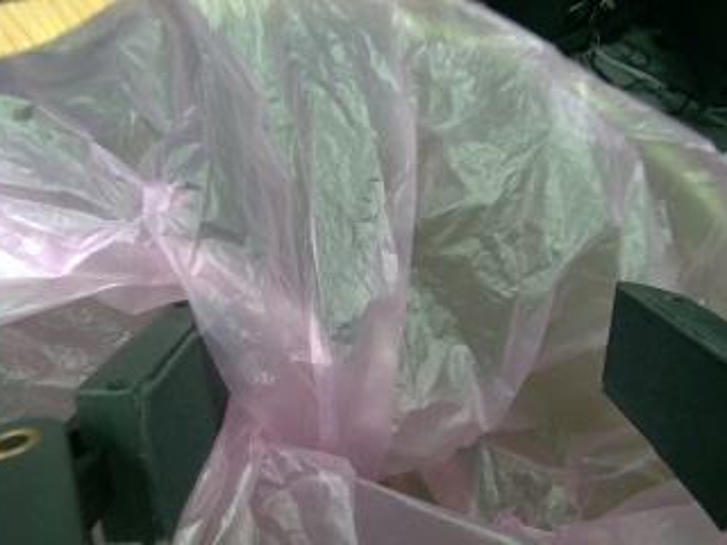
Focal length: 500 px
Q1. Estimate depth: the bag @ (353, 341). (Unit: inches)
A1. 4 in

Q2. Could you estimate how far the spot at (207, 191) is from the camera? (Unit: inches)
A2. 4 in

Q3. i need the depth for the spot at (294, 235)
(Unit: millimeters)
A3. 109 mm

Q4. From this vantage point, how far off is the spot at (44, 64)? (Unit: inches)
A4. 4 in

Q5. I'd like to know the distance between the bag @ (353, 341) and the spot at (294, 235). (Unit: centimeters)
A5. 3 cm

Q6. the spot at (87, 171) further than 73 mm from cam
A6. yes

